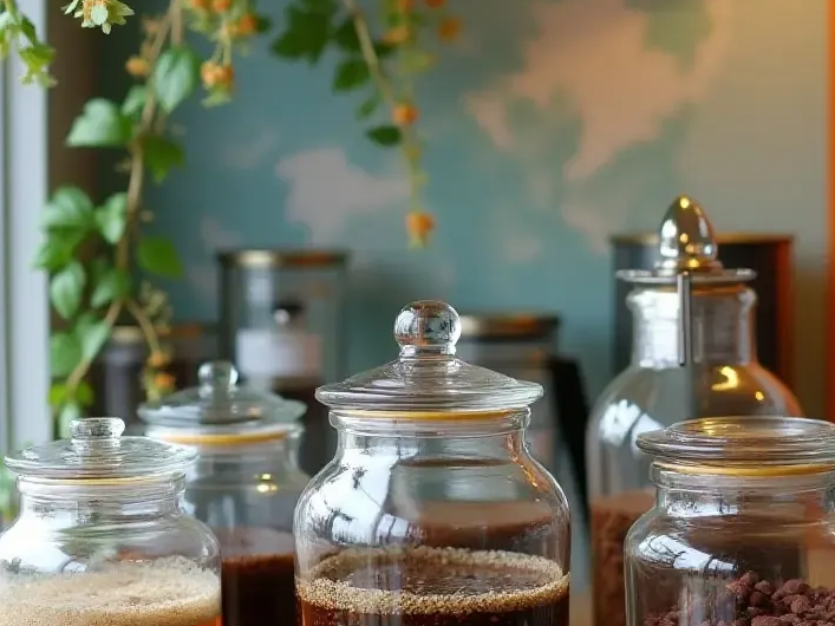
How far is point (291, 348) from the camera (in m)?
1.81
